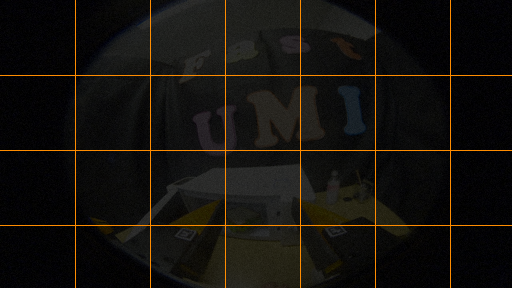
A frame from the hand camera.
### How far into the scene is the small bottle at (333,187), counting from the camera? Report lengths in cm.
About 62.8 cm.

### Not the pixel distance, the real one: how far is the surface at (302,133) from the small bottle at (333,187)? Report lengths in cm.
About 42.2 cm.

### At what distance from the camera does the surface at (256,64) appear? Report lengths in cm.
About 73.4 cm.

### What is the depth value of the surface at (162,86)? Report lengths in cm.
About 76.2 cm.

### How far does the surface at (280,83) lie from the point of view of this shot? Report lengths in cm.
About 73.0 cm.

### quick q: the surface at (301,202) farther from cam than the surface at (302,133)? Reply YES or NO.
NO.

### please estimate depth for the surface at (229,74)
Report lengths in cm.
About 77.9 cm.

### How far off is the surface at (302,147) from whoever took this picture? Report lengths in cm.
About 77.5 cm.

